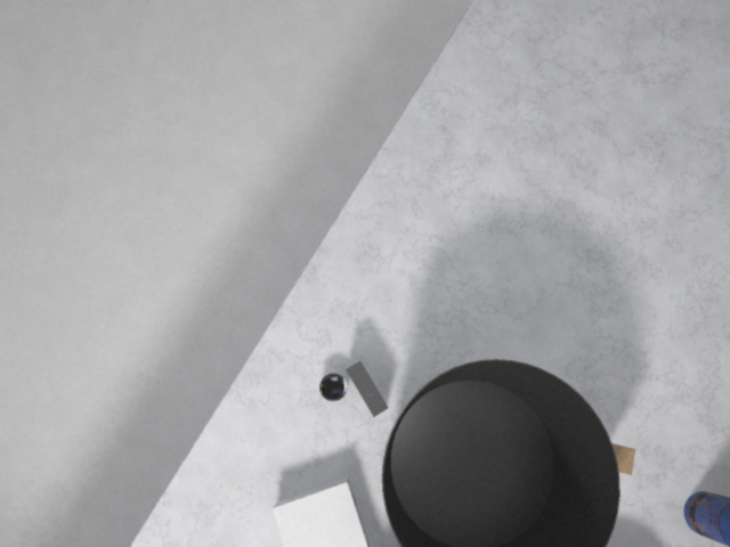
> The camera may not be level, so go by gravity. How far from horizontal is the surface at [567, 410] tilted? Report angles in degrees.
85
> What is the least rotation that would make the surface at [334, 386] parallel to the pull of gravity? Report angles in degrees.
89
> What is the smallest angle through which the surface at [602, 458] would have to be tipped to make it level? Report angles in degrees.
85
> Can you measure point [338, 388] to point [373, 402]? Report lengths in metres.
0.08
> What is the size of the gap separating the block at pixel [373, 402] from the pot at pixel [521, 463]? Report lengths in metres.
0.02
